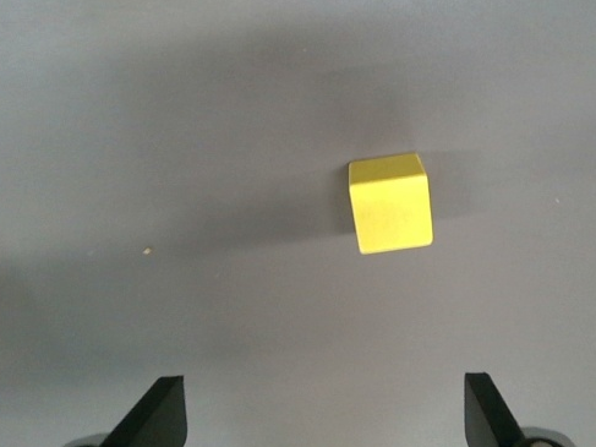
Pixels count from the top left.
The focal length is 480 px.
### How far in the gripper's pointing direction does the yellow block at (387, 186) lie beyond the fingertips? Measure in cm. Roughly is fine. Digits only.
14

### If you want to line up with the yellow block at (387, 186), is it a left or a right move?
right

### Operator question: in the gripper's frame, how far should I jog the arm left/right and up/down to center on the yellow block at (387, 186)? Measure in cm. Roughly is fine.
right: 3; up: 6

